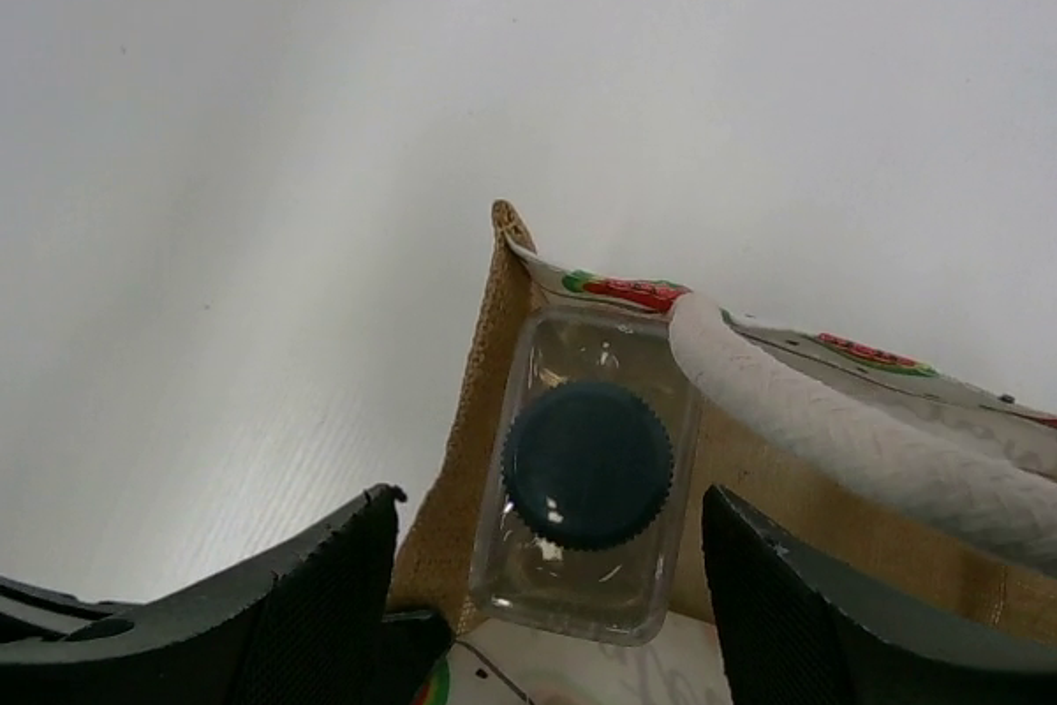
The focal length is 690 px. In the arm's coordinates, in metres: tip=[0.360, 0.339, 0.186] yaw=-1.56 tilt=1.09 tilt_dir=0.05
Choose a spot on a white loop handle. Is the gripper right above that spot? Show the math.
White loop handle: pixel (1047, 527)
Going straight down, the gripper lands at: (546, 496)
Offset right in the picture ~ 0.064 m
Offset up in the picture ~ -0.010 m
Picture right, in the arm's axes = (cos(yaw), sin(yaw)) = (cos(-1.56), sin(-1.56)) = (0.011, -1.000)
Picture up, in the arm's axes = (-sin(yaw), cos(yaw)) = (1.000, 0.011)
Move = offset right * picture right + offset up * picture up = 0.064 * (0.011, -1.000) + (-0.010) * (1.000, 0.011) = (-0.009, -0.064) m
New position = tip + move = (0.360, 0.339) + (-0.009, -0.064) = (0.351, 0.275) m
Distance to move = sqrt((-0.009)**2 + (-0.064)**2) = 0.065 m
Lined up (within 0.02 m)? 0.065 >= 0.02, so no
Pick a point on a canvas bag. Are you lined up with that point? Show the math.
Canvas bag: pixel (909, 441)
Going straight down, the gripper lands at: (546, 496)
Offset right in the picture ~ 0.050 m
Offset up in the picture ~ 0.001 m
Picture right, in the arm's axes = (cos(yaw), sin(yaw)) = (cos(-1.56), sin(-1.56)) = (0.011, -1.000)
Picture up, in the arm's axes = (-sin(yaw), cos(yaw)) = (1.000, 0.011)
Move = offset right * picture right + offset up * picture up = 0.050 * (0.011, -1.000) + 0.001 * (1.000, 0.011) = (0.002, -0.050) m
New position = tip + move = (0.360, 0.339) + (0.002, -0.050) = (0.362, 0.289) m
Distance to move = sqrt(0.002**2 + (-0.050)**2) = 0.050 m
Lined up (within 0.02 m)? 0.050 >= 0.02, so no
